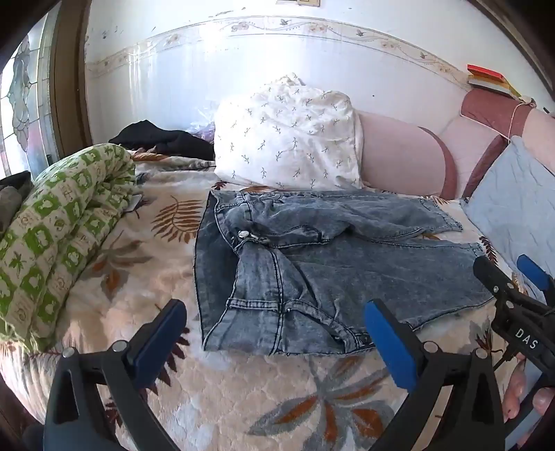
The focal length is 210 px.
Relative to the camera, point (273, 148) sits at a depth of 0.451 meters.
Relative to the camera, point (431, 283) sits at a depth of 0.279 meters.
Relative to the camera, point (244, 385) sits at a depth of 0.173 meters.
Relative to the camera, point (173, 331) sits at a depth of 0.088 meters.
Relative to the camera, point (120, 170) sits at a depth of 0.359 meters.
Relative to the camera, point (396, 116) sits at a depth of 0.670 meters.
